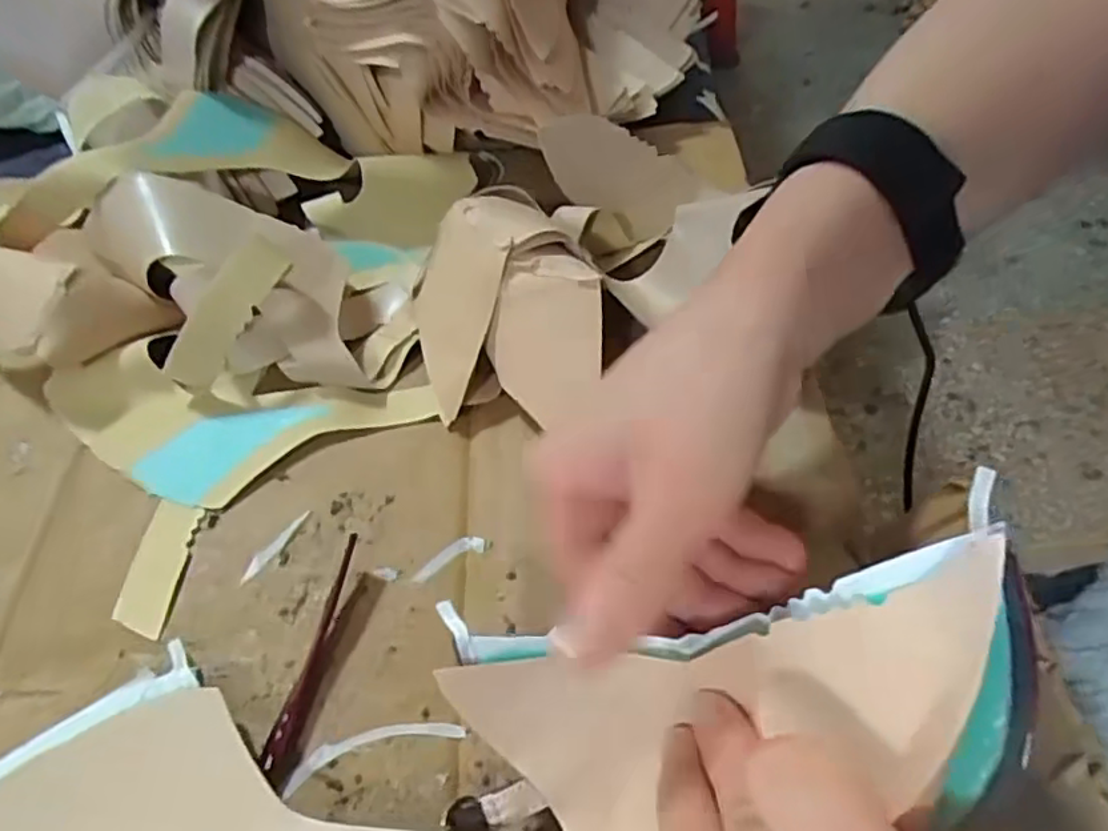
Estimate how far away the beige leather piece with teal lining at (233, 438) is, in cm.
30.7
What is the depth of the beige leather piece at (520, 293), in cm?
31.4
